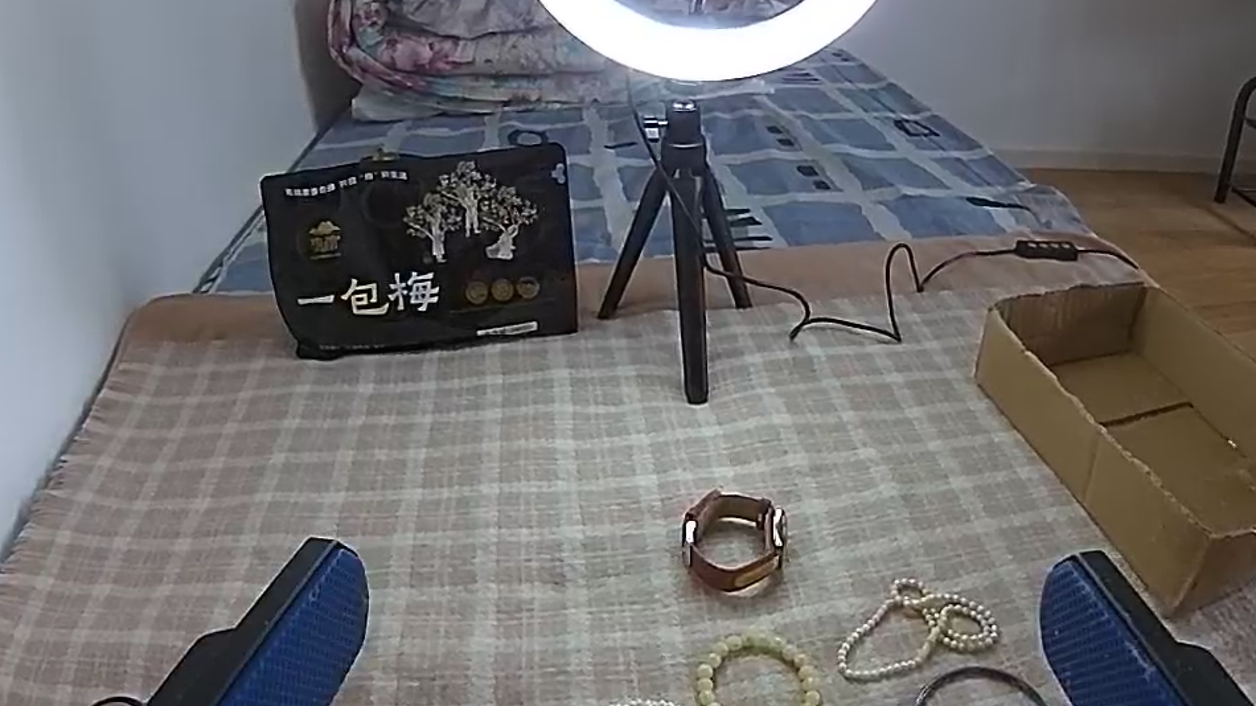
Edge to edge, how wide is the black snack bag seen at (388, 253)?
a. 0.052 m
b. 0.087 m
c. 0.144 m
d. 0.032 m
c
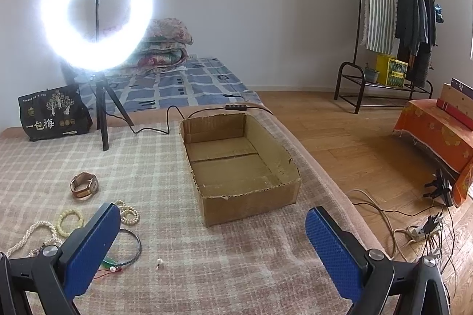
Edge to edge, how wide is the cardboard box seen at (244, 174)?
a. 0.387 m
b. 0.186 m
b
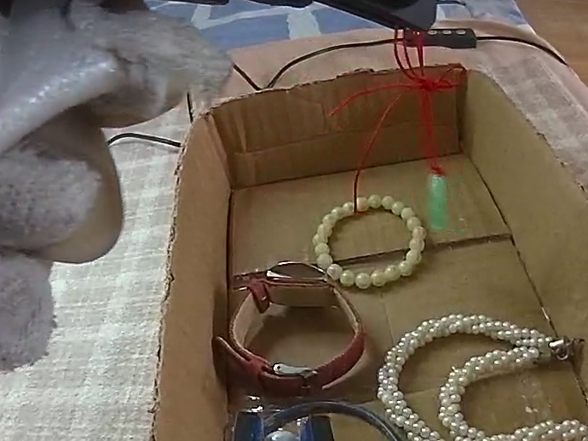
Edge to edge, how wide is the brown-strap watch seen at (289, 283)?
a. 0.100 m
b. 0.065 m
b
